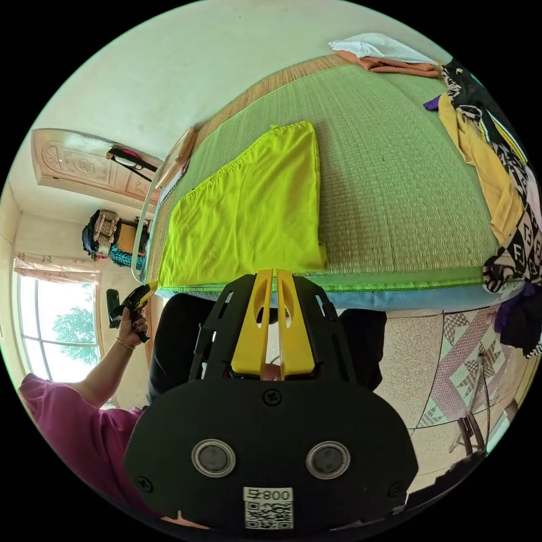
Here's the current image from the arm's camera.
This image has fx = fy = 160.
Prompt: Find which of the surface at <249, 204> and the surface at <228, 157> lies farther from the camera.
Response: The surface at <228, 157>

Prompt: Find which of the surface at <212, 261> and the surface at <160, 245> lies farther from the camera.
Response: The surface at <160, 245>

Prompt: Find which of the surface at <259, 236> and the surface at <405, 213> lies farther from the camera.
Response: The surface at <259, 236>

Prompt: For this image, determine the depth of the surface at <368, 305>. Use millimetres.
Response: 193 millimeters

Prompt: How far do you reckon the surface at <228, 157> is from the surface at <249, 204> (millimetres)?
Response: 300 millimeters

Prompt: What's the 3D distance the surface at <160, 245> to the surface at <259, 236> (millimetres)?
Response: 686 millimeters

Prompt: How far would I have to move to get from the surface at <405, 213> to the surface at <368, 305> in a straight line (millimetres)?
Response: 134 millimeters

